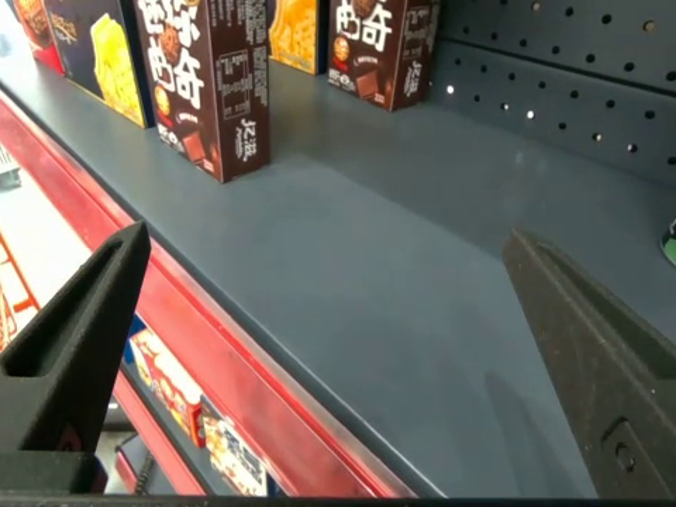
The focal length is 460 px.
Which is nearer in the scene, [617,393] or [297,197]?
[617,393]

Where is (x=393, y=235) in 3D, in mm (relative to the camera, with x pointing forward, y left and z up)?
(284, -33, 11)

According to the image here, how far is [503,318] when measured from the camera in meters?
0.239

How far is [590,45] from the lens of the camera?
1.174 feet

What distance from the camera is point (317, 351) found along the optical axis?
0.218 metres

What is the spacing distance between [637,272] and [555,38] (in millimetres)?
203

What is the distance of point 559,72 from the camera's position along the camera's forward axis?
0.378 metres

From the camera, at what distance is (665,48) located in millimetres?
331

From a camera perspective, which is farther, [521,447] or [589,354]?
[521,447]

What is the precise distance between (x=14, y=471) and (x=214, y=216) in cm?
24.4

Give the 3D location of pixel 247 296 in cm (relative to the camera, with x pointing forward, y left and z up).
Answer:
(24.2, 4.8, -2.3)

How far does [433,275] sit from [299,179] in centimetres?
12.3

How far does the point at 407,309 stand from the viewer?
0.241 meters

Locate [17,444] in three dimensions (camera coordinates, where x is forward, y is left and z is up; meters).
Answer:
(0.060, 0.045, -0.027)

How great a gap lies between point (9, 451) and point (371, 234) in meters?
0.237

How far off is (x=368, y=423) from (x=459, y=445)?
37 millimetres

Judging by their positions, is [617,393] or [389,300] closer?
[617,393]

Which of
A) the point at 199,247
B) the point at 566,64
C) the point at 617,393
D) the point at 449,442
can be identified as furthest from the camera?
the point at 566,64

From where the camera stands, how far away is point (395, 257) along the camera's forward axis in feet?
0.884

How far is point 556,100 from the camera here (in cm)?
38.8

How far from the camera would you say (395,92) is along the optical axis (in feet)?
1.415

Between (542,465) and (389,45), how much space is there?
0.352 metres

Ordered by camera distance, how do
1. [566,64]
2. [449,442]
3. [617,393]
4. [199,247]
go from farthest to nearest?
[566,64] > [199,247] > [449,442] > [617,393]
